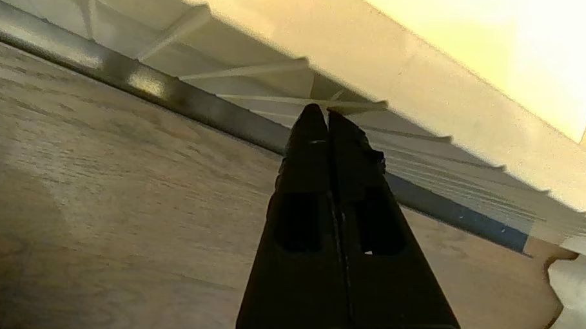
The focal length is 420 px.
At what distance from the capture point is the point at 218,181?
0.516 meters

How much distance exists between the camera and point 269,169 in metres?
0.541

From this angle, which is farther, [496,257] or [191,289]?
[496,257]

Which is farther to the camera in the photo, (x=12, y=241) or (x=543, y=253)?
(x=543, y=253)

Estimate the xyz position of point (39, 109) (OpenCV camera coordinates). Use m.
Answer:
(-0.265, -0.058, 0.423)

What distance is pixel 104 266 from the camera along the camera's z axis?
47.2cm

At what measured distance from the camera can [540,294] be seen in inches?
32.22

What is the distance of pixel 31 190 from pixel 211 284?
0.233 meters

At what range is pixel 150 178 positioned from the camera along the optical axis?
0.481 metres

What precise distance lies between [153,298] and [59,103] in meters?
0.250

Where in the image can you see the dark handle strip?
[181,95]

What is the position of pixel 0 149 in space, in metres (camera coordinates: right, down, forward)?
(-0.298, -0.016, 0.414)

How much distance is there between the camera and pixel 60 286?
0.455 meters

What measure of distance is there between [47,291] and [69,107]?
202mm

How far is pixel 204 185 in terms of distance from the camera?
1.670ft

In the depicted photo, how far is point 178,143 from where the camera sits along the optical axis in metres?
0.489

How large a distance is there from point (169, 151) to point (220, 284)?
0.603 feet

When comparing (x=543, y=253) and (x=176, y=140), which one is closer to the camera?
(x=176, y=140)
